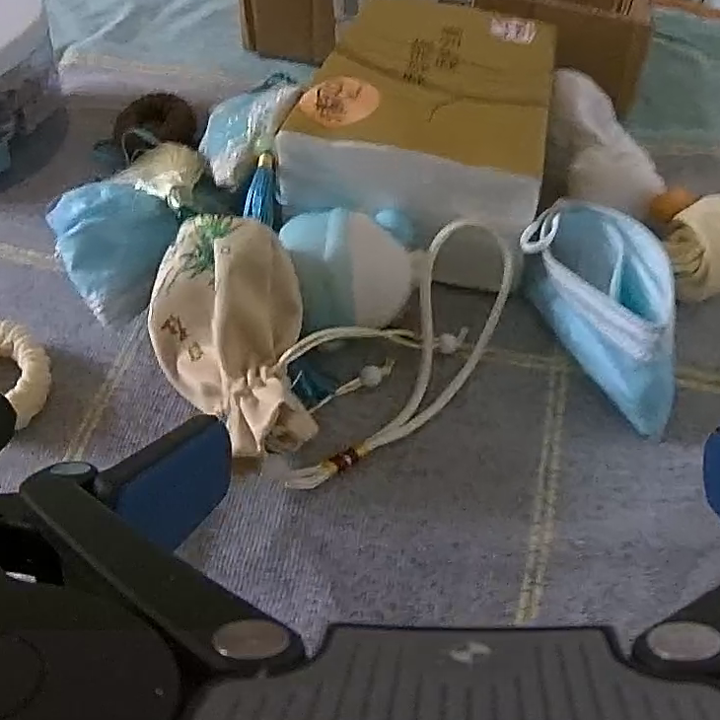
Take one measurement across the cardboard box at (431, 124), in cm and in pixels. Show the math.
Physical size ≈ 9.2 cm
Opposite edges: (300, 101), (545, 145)
Apparent size = √((545 - 300)² + (145 - 101)²) = 249 px
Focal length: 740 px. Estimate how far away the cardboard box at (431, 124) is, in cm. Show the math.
Depth = focal length · physical size / apparent size = 740 · 9.2 / 249 = 27.3 cm
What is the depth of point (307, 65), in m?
0.401
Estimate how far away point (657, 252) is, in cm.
23.0
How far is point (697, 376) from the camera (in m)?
0.263
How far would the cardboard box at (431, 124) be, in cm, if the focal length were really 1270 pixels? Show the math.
Depth = focal length · physical size / apparent size = 1270 · 9.2 / 249 = 46.9 cm
